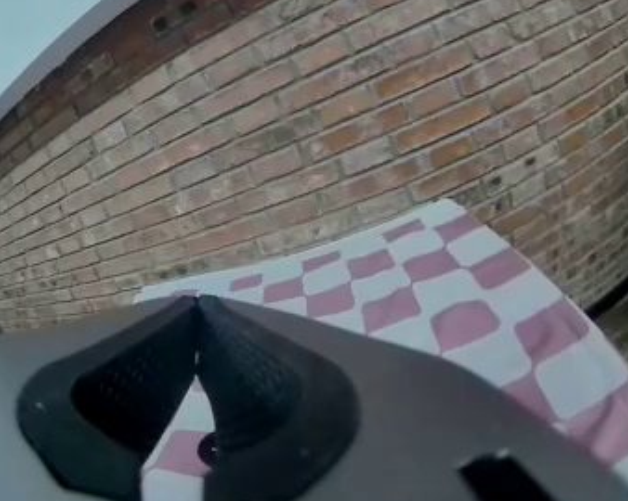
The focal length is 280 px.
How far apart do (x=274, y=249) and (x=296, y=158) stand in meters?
0.227

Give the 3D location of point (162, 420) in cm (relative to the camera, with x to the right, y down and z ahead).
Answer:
(-4.4, 6.0, 8.4)

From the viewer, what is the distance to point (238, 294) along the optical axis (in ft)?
2.027

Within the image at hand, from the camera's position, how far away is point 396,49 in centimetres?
49.3

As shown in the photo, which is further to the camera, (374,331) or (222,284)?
(222,284)

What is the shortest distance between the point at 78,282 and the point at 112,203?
383 mm

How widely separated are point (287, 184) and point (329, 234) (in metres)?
0.155

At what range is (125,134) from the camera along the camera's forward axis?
52.6 cm

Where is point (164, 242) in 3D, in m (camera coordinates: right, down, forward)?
(-0.383, -0.005, 0.678)

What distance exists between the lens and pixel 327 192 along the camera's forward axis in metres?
0.629

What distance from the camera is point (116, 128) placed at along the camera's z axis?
1.695 ft

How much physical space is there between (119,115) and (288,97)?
1.361ft

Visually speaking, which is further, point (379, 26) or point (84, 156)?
point (84, 156)

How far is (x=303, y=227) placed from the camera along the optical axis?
66.8 centimetres

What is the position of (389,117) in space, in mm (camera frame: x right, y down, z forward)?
(168, -259, 561)

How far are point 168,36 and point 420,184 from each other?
2.133ft

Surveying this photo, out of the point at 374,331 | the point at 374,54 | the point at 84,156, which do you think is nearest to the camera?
the point at 374,331

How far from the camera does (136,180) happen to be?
0.588m

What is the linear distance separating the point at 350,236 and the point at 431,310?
283 mm

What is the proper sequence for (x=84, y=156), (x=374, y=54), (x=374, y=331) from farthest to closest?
(x=84, y=156) → (x=374, y=54) → (x=374, y=331)

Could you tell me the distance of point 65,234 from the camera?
0.664m

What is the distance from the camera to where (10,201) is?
596mm
